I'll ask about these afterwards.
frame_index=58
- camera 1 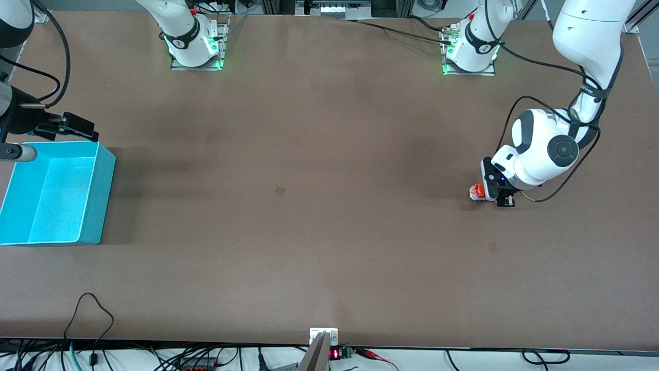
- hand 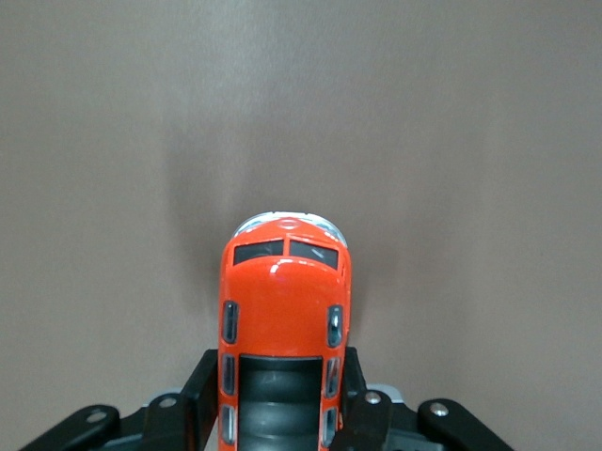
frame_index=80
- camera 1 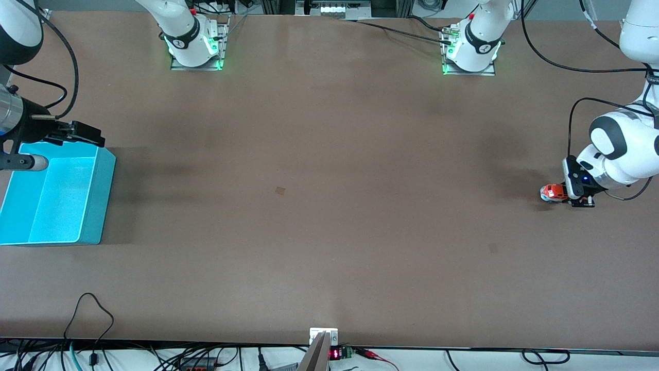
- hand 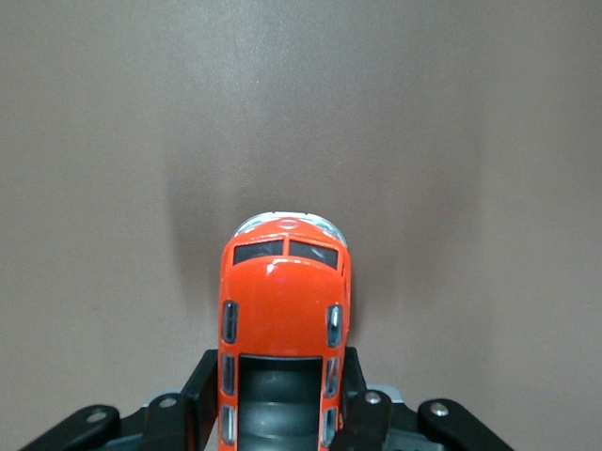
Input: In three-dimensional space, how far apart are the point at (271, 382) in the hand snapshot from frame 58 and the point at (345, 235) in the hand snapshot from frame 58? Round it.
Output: 7 centimetres.
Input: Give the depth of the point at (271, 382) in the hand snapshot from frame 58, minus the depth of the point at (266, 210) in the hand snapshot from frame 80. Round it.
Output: -4 centimetres.
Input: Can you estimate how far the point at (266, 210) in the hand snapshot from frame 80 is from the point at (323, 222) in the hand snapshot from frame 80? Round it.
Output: 3 centimetres.
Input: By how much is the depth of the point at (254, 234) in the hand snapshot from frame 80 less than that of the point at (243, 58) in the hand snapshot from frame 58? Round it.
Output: 2 centimetres.
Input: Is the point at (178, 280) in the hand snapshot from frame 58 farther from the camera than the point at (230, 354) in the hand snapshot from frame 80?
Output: Yes.
